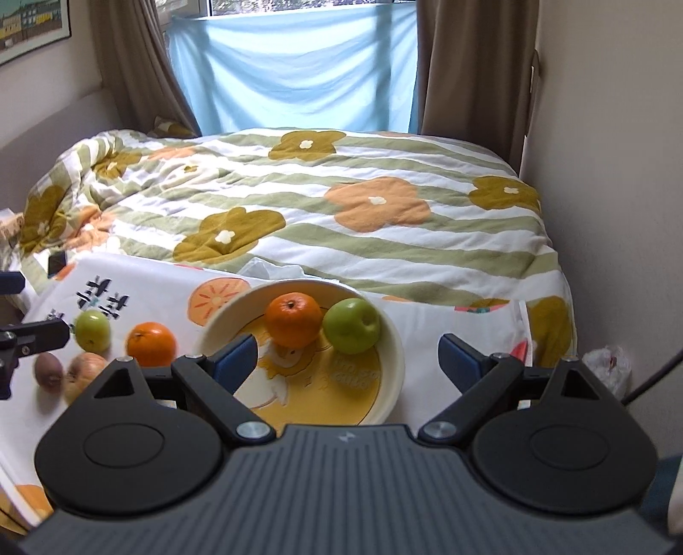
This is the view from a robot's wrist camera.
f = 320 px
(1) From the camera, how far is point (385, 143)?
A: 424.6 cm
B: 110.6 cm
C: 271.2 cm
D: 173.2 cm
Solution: B
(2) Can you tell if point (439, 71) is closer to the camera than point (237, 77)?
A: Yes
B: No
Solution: A
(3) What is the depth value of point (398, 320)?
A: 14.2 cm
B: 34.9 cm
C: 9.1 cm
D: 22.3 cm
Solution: B
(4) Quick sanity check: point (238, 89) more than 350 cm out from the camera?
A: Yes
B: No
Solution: B
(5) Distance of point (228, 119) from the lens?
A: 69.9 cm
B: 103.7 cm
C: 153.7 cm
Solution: C
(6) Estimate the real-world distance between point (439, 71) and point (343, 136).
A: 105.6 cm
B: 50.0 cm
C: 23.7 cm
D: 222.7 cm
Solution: B
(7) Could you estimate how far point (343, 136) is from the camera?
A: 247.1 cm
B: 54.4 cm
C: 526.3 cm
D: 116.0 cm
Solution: D
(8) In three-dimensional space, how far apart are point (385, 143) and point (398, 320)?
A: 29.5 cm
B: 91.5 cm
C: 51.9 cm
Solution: B
